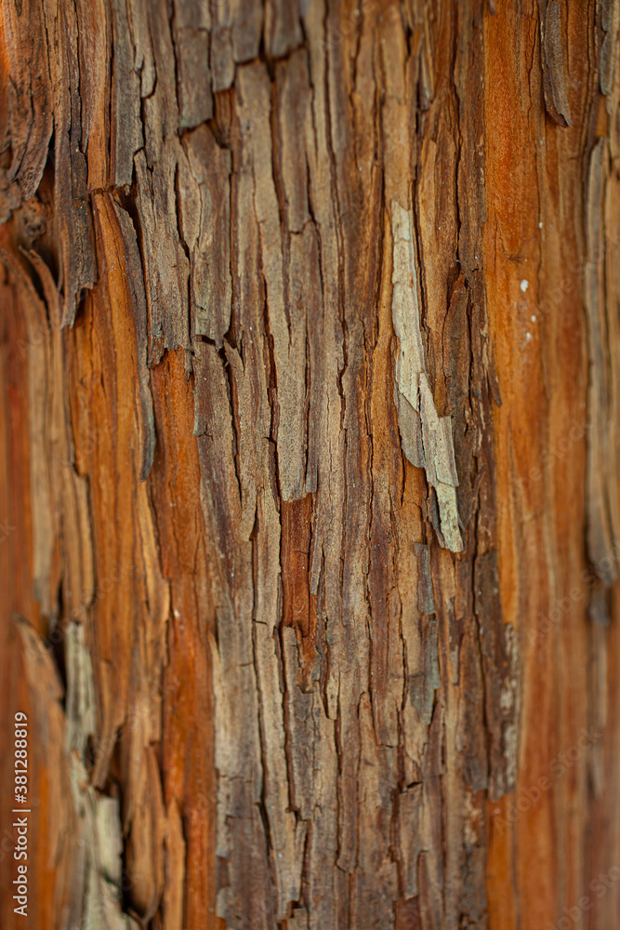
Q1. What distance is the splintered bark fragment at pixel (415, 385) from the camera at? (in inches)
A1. 9.0 inches, roughly.

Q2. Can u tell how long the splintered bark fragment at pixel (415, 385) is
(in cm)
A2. It comes to about 11.0 centimetres.

